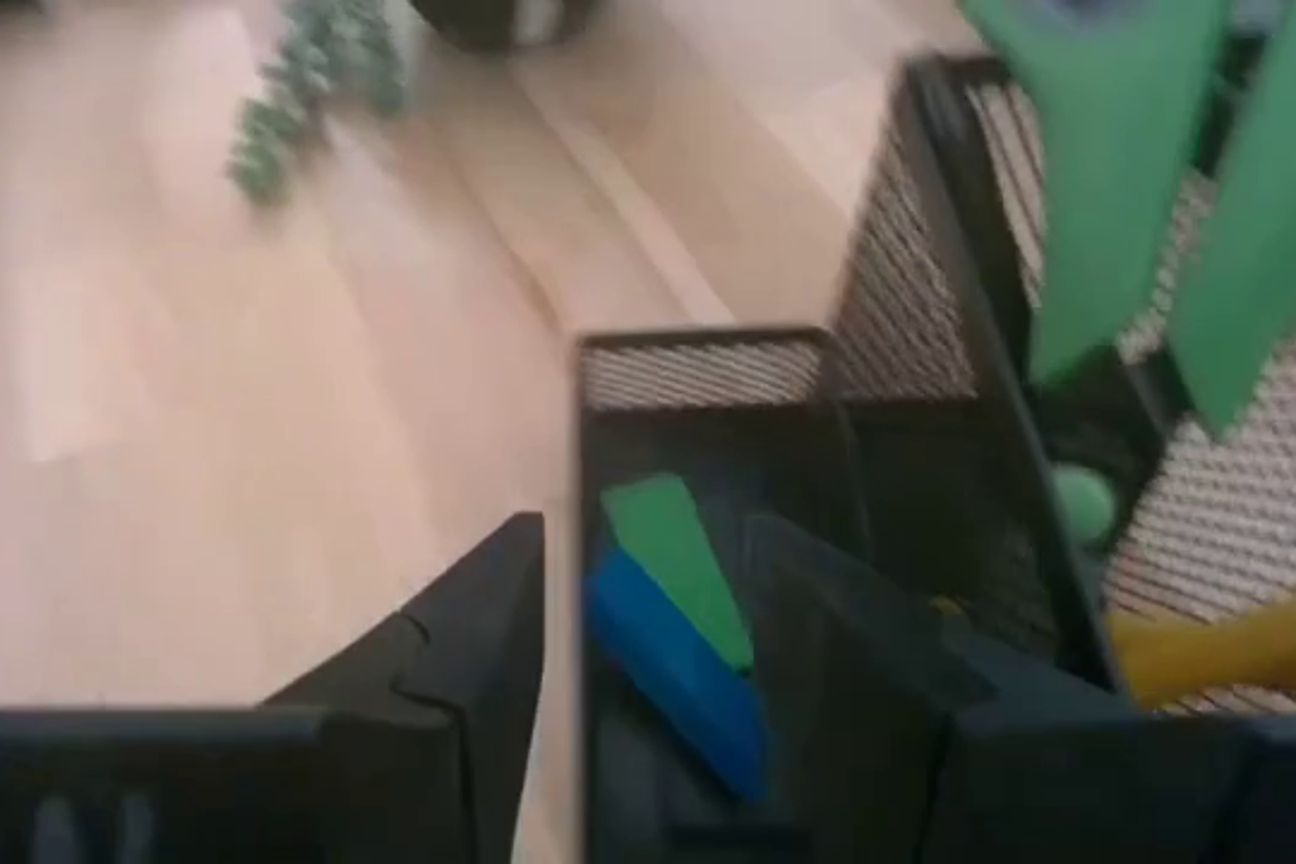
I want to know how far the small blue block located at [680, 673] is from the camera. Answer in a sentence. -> The depth of the small blue block located at [680, 673] is 14 centimetres.
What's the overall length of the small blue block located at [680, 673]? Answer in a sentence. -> The estimate for the length of the small blue block located at [680, 673] is 5 centimetres.
